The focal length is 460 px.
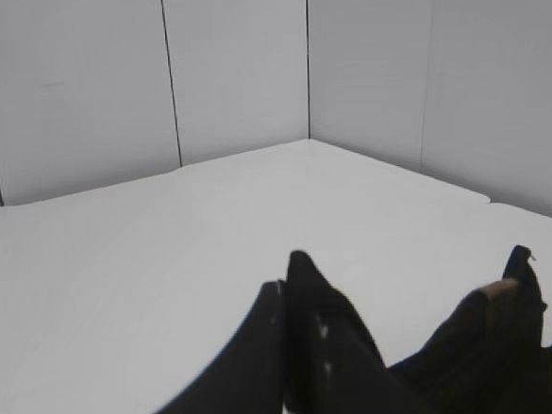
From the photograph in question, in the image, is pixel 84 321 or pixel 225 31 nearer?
pixel 84 321

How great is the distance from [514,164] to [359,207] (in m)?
0.26

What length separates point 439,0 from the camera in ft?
2.56

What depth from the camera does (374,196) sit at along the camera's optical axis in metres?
0.80

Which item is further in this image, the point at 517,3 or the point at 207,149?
the point at 207,149

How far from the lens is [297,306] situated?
4.04 inches

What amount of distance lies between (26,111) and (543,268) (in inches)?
32.90

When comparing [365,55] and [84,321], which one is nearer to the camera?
[84,321]

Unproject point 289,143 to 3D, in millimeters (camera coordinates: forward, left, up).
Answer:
(1142, -33, 157)

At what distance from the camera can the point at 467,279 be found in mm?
541

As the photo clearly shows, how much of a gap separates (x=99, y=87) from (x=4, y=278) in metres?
0.40

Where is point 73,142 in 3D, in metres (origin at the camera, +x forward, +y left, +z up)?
(0.878, 0.379, 0.121)

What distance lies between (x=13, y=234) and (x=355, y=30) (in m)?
0.74

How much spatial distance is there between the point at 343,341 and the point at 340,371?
0.033 ft

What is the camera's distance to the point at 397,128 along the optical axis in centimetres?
93.0

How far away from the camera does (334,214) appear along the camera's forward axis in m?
0.74

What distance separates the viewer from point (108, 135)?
0.91 m

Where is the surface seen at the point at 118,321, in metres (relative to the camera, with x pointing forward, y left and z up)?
(0.522, 0.173, -0.126)

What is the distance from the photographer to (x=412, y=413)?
6.7 cm

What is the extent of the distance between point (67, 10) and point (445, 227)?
2.364 feet

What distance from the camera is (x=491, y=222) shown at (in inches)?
26.36
